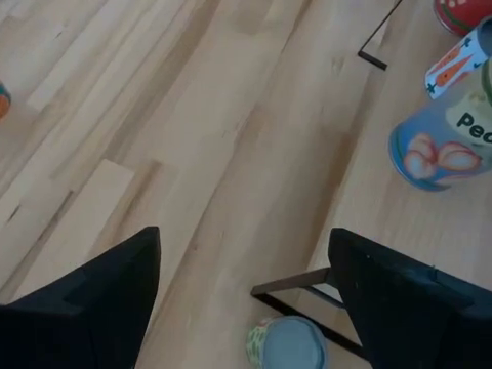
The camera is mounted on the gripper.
1. Looking at the gripper, is the peach-labelled can at (x=458, y=138) off to its left or its right?
right
2. Homework: given the wrist camera view, must the robot's hand move up or down to point directly at the peach-labelled can at (x=458, y=138)?
up
3. What is the depth gap between the gripper fingertips and the peach-labelled can at (x=458, y=138), along the approach direction only?
about 12.2 centimetres
